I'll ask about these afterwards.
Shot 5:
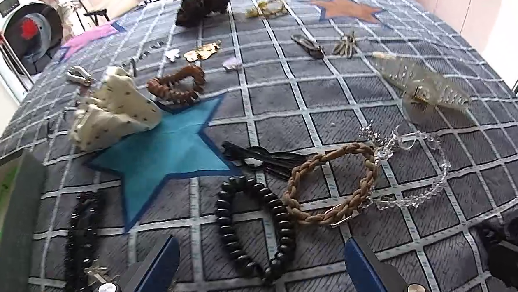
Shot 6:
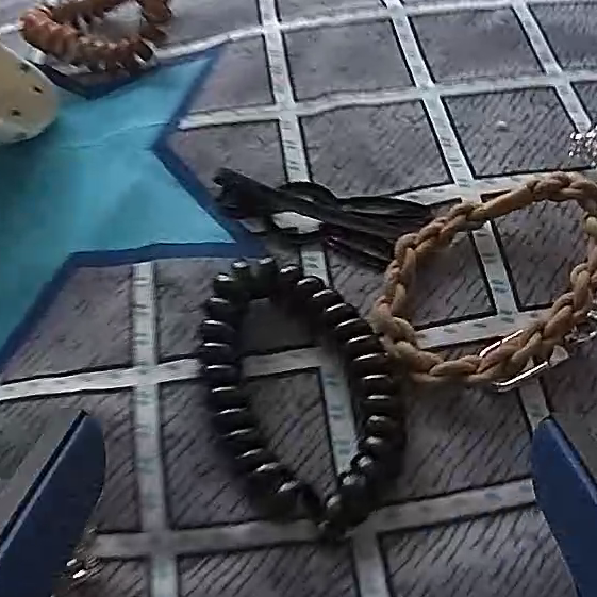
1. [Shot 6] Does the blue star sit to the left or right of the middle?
left
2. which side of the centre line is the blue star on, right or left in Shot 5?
left
